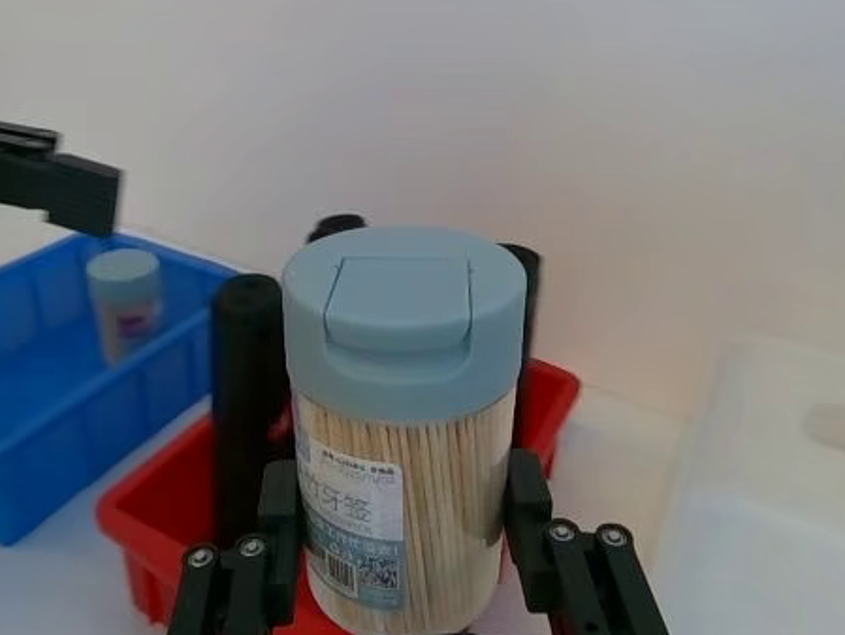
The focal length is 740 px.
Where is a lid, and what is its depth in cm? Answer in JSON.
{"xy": [401, 317], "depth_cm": 12.4}
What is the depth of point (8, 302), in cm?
55.4
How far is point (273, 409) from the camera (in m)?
0.367
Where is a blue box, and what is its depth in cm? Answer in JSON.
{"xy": [38, 426], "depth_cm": 39.9}
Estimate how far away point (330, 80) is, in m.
0.588
